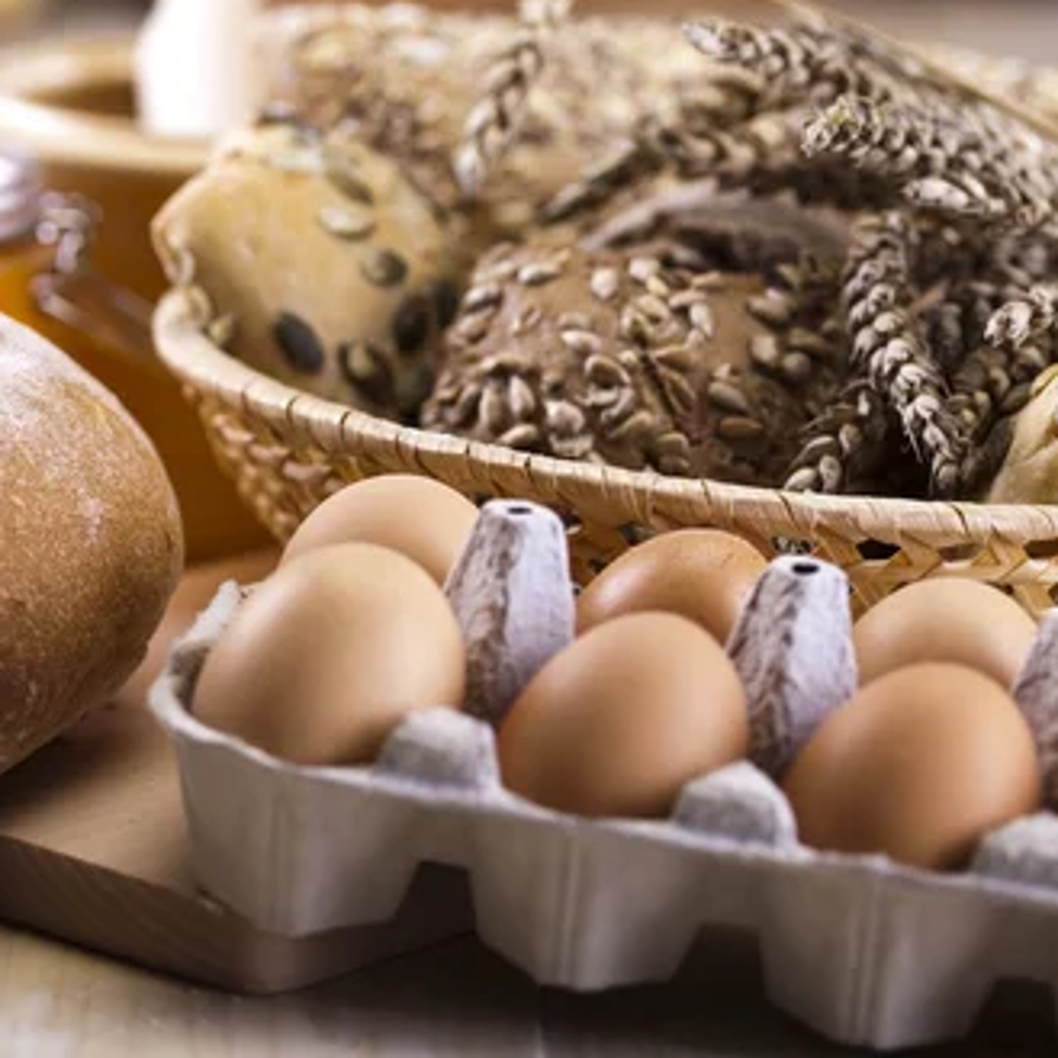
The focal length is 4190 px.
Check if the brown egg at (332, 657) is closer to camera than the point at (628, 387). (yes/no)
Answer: yes
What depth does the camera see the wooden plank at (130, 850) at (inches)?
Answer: 27.2 inches
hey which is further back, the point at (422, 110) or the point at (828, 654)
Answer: the point at (422, 110)
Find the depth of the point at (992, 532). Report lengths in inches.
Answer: 28.0 inches
